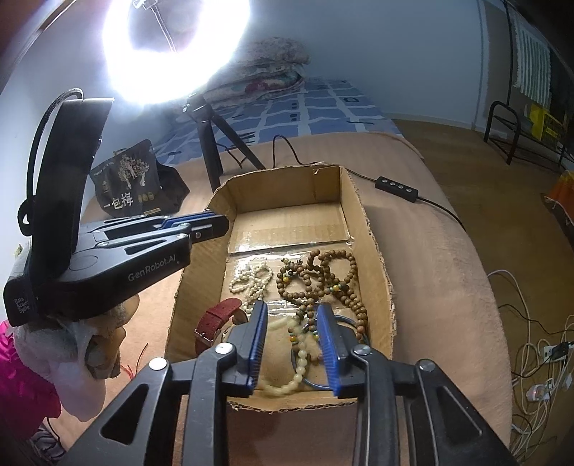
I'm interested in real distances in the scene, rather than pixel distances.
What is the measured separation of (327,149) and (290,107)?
44.9 centimetres

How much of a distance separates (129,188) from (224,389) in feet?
1.48

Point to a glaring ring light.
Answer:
(176, 50)

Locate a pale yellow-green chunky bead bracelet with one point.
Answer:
(300,362)

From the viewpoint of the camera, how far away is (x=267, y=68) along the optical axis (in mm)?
743

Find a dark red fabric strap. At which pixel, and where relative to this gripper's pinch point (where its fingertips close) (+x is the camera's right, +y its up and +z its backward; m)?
[215,320], offset (-0.057, -0.018, -0.028)

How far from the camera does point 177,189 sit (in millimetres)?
374

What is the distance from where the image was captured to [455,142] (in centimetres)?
102.1

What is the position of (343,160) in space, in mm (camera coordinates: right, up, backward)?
(103, 167, -385)

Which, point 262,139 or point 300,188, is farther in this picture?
point 262,139

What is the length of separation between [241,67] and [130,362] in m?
1.11

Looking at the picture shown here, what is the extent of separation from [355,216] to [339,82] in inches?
48.54

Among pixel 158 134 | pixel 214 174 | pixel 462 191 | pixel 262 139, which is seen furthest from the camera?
pixel 158 134

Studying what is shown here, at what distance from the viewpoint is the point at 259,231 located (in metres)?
0.29

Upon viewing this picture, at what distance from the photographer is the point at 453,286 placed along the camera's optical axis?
0.20 meters

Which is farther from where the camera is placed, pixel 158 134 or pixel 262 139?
pixel 158 134

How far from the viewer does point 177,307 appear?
0.17 metres

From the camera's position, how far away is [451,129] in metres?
1.15

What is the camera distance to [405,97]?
1137 millimetres

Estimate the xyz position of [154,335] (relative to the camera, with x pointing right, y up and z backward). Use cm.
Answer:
(-16.8, -10.7, -22.3)

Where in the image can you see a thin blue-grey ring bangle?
(315, 386)
